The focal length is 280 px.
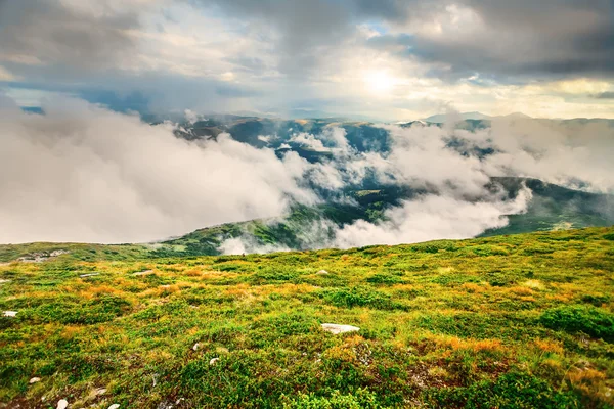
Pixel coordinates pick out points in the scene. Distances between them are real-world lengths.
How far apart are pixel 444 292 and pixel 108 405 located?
64.9ft

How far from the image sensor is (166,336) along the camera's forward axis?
46.6 feet

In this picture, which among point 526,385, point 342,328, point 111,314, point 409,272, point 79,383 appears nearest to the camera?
point 526,385

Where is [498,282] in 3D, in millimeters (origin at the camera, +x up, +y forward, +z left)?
(-6042, 21750, -14810)

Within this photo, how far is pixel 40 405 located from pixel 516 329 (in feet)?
64.2

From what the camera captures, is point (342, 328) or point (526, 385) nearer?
point (526, 385)

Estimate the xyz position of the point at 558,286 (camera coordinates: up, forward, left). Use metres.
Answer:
(-5.73, 19.59, -17.47)

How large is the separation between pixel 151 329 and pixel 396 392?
12.8m

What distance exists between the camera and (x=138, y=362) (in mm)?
11805

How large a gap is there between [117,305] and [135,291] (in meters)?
3.86

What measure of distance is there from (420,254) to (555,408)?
31.3 m

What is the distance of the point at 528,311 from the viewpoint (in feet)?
51.2

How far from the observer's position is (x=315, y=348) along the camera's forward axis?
1189cm

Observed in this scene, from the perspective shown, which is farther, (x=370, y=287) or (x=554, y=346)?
(x=370, y=287)

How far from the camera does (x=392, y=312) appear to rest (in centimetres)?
1695

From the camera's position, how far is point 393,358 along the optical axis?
431 inches

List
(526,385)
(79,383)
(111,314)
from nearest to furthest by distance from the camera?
(526,385)
(79,383)
(111,314)

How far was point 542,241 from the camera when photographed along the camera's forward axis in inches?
1519

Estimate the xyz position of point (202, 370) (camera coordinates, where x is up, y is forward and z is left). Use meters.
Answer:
(-6.27, 10.63, 3.96)

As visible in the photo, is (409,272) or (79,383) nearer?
(79,383)

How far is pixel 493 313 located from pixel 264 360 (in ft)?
42.3

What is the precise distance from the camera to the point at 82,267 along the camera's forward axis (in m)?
38.1

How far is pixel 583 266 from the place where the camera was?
24578 millimetres
